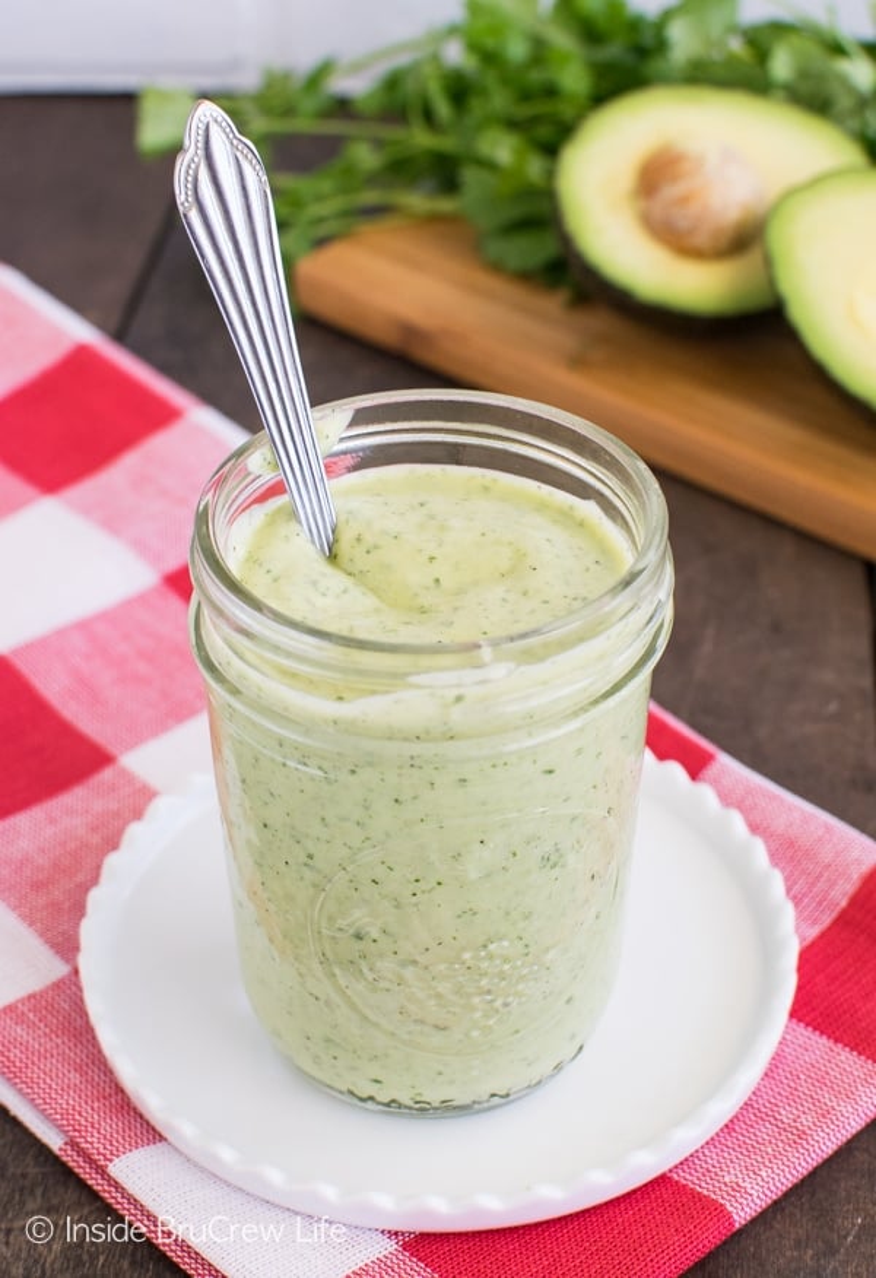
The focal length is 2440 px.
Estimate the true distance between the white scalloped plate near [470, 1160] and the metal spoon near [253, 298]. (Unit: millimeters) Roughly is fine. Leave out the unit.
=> 140
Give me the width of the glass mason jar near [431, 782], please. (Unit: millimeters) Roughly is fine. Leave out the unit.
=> 65
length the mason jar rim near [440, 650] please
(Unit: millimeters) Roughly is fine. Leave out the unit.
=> 71
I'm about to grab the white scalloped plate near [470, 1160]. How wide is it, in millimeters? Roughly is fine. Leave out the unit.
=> 114
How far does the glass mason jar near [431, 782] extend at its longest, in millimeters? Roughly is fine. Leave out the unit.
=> 110
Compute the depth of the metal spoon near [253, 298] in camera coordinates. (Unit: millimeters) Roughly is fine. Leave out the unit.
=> 370
